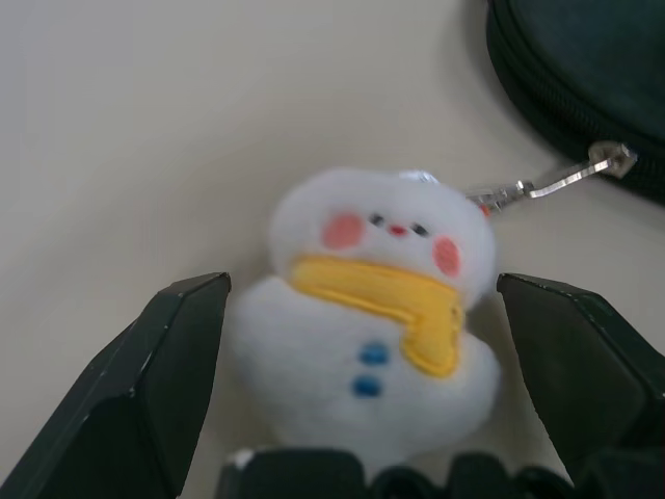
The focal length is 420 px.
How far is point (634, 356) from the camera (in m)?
0.062
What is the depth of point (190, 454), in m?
0.072
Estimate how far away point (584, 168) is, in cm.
12.3
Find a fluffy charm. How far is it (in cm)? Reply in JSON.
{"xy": [356, 353], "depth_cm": 8.4}
